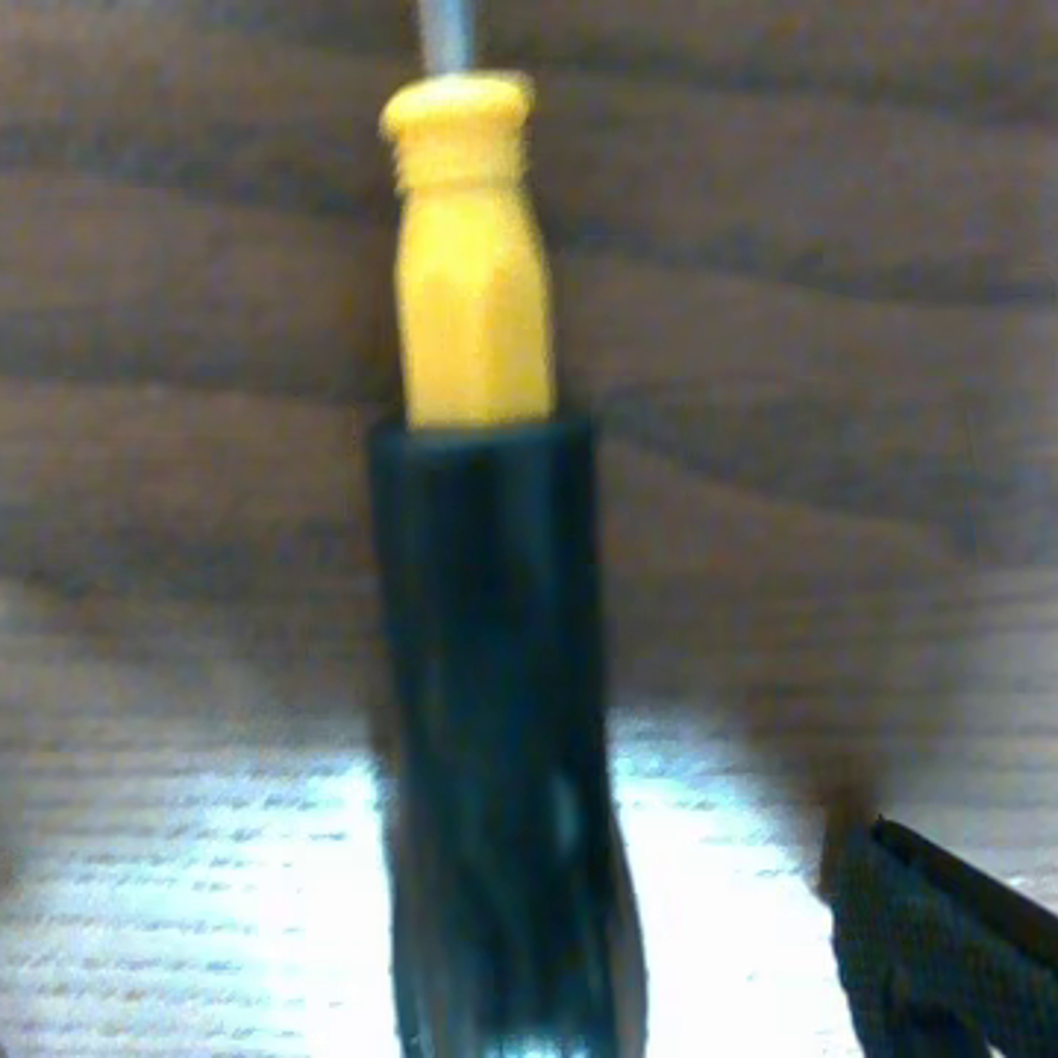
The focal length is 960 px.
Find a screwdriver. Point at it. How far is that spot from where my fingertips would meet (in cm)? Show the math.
Where the fingertips would meet: pixel (397, 868), depth: about 9.5 cm
Screwdriver: pixel (521, 980), depth: about 7.8 cm
Ahead = object depth - fingertip depth = 7.8 - 9.5 = -1.7 cm
Right of the fingertips: about 1.0 cm
Down from the fingertips: about 0.3 cm
Total distance = sqrt(ahead^2 + right^2 + down^2) = sqrt((-1.7)^2 + 1.0^2 + 0.3^2) = 2.0 cm
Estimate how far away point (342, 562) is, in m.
0.090
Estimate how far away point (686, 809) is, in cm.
9.6
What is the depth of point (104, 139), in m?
0.079
